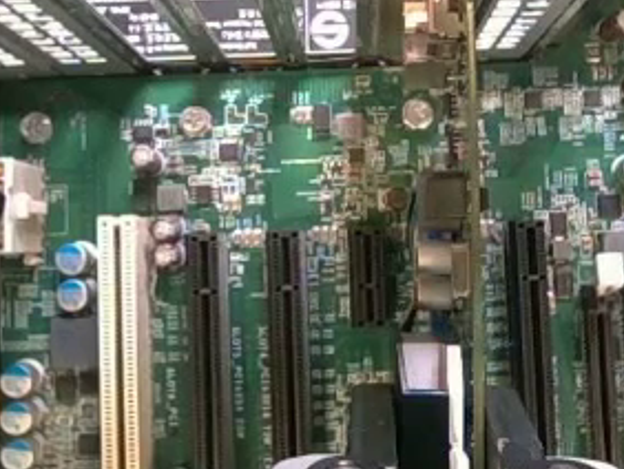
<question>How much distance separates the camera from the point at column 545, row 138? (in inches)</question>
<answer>9.0 inches</answer>
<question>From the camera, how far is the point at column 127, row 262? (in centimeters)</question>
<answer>22.0 centimeters</answer>
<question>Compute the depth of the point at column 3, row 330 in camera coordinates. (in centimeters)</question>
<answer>23.3 centimeters</answer>
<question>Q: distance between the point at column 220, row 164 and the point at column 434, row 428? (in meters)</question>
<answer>0.116 meters</answer>
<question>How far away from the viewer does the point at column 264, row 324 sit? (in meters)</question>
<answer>0.230 meters</answer>
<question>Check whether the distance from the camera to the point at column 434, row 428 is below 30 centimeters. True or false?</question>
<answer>True</answer>
